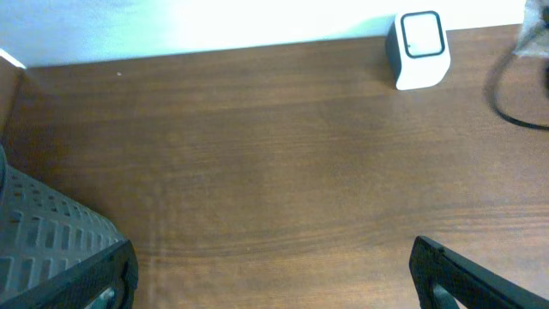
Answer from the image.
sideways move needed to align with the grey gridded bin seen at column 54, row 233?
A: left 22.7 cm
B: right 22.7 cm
A
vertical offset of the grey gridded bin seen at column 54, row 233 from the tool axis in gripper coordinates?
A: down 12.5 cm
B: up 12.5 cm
A
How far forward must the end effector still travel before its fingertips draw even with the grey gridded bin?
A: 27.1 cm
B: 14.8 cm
B
